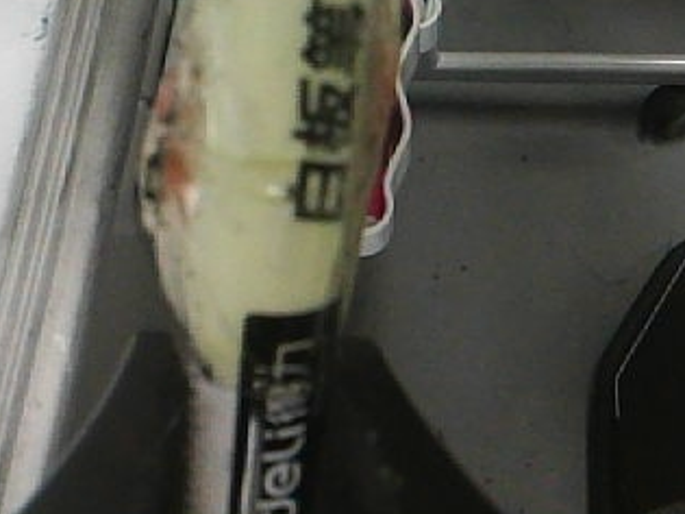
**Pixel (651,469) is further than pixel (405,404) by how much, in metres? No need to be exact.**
0.81

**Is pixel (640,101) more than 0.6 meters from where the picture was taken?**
Yes

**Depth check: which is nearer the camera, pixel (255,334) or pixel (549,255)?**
pixel (255,334)

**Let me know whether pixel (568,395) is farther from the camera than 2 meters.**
No

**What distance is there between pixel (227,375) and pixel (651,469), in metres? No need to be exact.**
0.86

